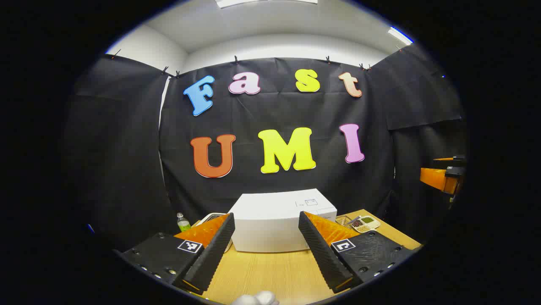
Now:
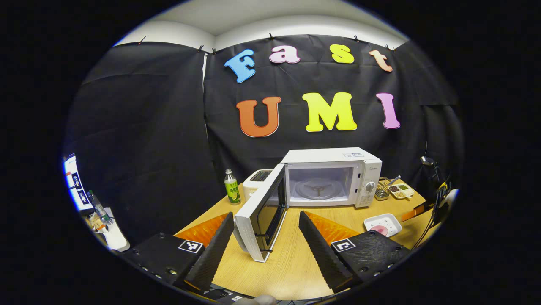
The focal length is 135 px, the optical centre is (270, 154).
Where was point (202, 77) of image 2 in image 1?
[160, 106]
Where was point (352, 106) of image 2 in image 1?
[312, 142]
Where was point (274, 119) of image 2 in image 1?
[228, 160]
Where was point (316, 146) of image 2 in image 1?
[270, 189]
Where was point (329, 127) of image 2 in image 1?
[286, 167]
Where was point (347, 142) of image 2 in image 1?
[304, 182]
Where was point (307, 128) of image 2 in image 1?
[262, 170]
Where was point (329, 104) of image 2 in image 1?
[287, 142]
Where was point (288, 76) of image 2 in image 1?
[245, 109]
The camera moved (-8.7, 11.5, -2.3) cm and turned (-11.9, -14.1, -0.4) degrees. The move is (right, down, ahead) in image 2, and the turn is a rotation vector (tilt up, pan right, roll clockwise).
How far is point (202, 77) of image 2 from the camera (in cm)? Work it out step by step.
Match in image 1: (160, 106)
Lens distortion: too large to triangulate
Depth ≈ 77.3 cm
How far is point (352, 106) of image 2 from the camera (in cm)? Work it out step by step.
Match in image 1: (312, 142)
Lens distortion: too large to triangulate
Depth ≈ 71.5 cm
